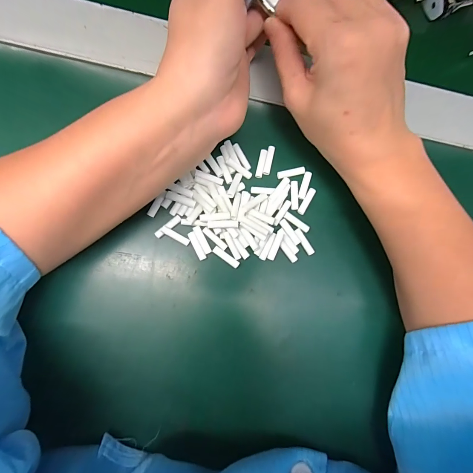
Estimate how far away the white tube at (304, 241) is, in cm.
22.5
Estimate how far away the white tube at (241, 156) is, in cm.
22.6
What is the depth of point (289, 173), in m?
0.228
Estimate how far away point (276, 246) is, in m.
0.218
